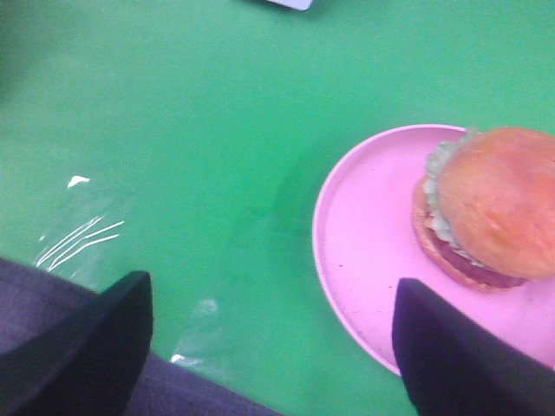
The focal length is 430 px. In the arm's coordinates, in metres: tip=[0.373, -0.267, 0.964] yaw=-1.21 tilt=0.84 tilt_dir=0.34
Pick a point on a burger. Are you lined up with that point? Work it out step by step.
Burger: pixel (494, 204)
Where the gripper would land if lowered straight down: (264, 371)
Offset right in the image: about 0.131 m
Offset up in the image: about 0.081 m
Image right, in the arm's axes = (cos(yaw), sin(yaw)) = (cos(-1.21), sin(-1.21)) = (0.353, -0.936)
Image up, in the arm's axes = (-sin(yaw), cos(yaw)) = (0.936, 0.353)
Move = offset right * image right + offset up * image up = 0.131 * (0.353, -0.936) + 0.081 * (0.936, 0.353) = (0.122, -0.094) m
Target = tip + move = (0.373, -0.267) + (0.122, -0.094) = (0.495, -0.361) m
Distance to move = sqrt(0.122^2 + (-0.094)^2) = 0.154 m
Lined up (within 0.02 m)? 0.154 >= 0.02, so no
